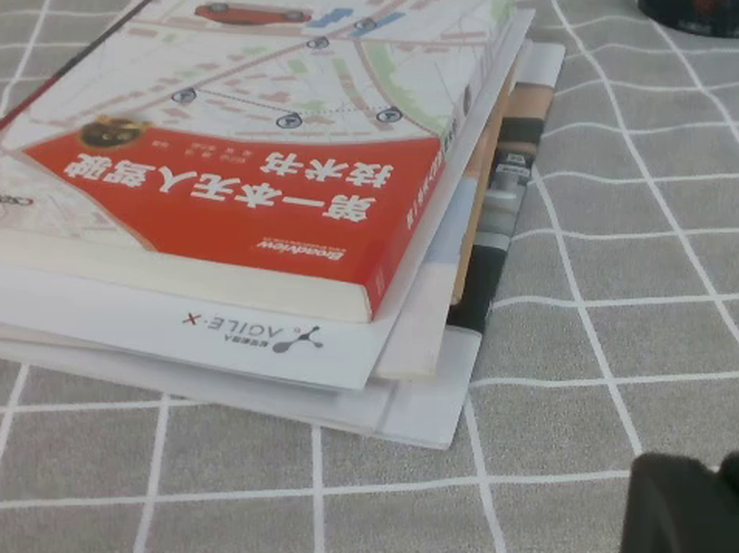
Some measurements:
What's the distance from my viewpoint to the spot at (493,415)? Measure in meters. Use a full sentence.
The spot at (493,415) sits 0.295 m from the camera.
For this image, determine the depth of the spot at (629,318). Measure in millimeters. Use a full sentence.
The spot at (629,318) appears at a camera distance of 331 mm.
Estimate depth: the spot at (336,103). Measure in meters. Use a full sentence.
In camera coordinates, the spot at (336,103) has a depth of 0.386 m.
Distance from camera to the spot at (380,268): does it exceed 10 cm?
Yes
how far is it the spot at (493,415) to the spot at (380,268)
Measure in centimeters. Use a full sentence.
Measured in 3D, the distance from the spot at (493,415) to the spot at (380,268) is 6.0 cm.
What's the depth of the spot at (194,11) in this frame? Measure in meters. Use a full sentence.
Along the camera's viewing axis, the spot at (194,11) is 0.458 m out.
